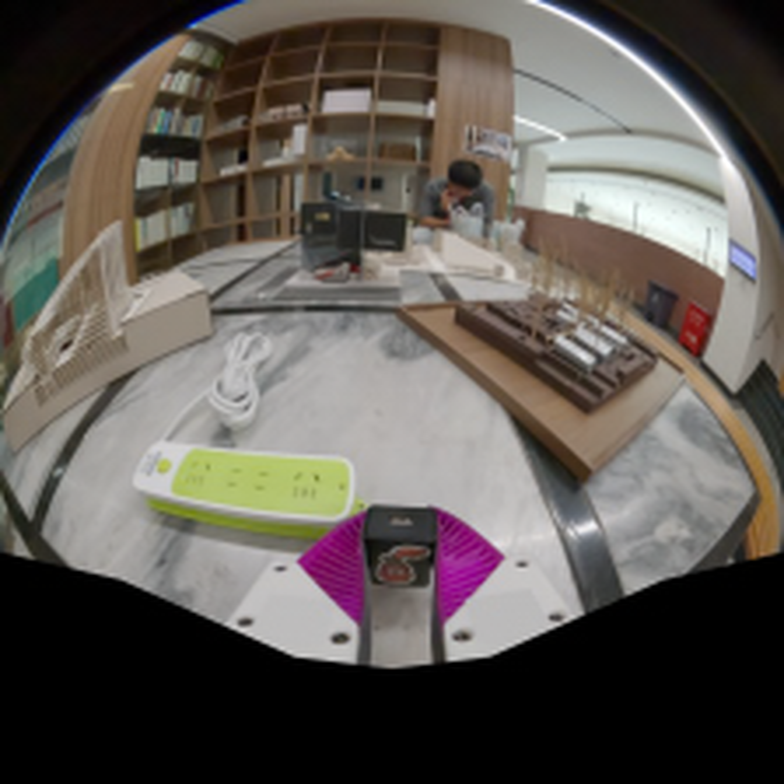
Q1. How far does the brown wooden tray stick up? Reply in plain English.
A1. As it sits, the brown wooden tray is 2.2 centimeters tall.

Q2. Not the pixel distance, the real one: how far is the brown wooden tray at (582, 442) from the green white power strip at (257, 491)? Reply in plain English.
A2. The brown wooden tray at (582, 442) and the green white power strip at (257, 491) are 32.8 centimeters apart.

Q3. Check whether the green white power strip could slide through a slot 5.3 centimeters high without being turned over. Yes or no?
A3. yes

